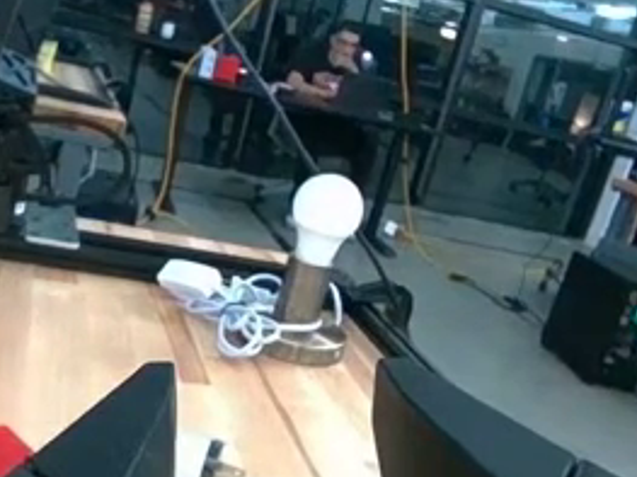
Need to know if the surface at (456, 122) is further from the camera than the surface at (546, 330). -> yes
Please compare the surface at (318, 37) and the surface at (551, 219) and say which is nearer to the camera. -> surface at (318, 37)
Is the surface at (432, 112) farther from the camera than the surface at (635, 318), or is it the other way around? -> surface at (432, 112)
